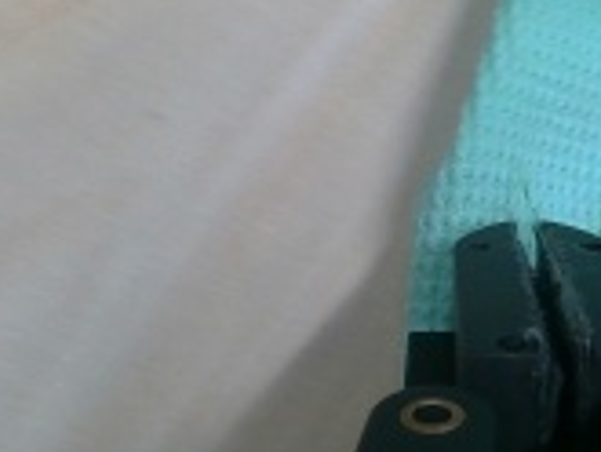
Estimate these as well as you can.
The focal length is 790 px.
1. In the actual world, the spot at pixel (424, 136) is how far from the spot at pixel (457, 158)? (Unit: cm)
1.4 cm
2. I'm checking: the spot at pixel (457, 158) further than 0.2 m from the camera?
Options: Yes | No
No
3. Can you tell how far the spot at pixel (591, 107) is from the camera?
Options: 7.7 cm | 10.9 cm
10.9 cm
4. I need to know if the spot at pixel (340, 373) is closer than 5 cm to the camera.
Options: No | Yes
No
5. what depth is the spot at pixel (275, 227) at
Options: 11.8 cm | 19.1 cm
11.8 cm
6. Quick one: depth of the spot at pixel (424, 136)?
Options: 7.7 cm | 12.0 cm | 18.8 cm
12.0 cm
